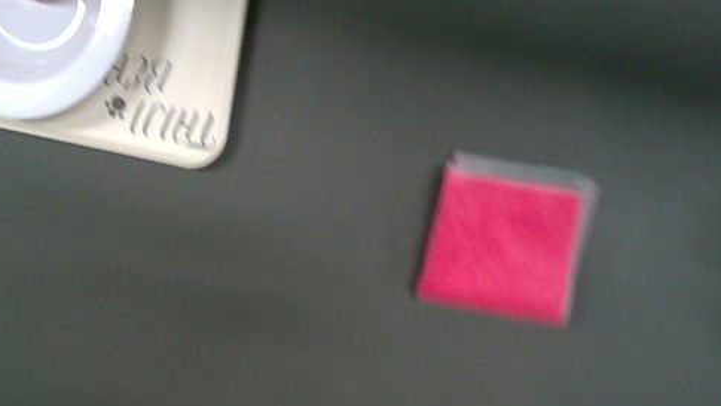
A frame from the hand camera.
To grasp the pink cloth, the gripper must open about 11.7 cm.
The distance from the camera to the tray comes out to 50.6 cm.
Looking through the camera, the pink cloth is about 46.0 cm away.
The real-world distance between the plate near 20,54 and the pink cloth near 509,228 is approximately 45.8 cm.
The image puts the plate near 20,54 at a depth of 52.0 cm.
